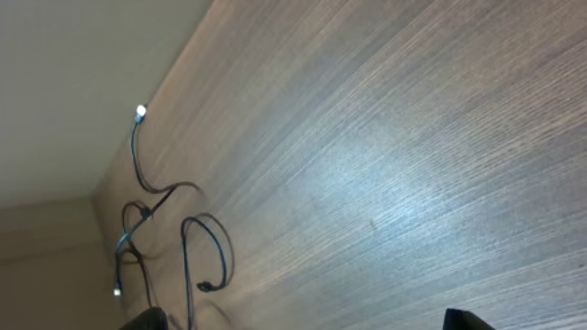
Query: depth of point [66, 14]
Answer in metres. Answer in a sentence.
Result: Seen from the camera, point [66, 14] lies at a depth of 0.540 metres.
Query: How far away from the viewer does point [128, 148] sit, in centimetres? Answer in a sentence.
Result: Seen from the camera, point [128, 148] lies at a depth of 85.8 centimetres.
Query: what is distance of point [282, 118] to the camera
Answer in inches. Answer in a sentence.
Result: The camera is separated from point [282, 118] by 20.9 inches.
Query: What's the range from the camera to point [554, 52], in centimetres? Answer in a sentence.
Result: The camera sees point [554, 52] at a depth of 31.2 centimetres.
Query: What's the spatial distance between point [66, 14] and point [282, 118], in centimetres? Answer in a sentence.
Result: The estimated distance from point [282, 118] to point [66, 14] is 29.3 centimetres.
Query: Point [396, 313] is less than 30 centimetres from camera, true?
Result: No.
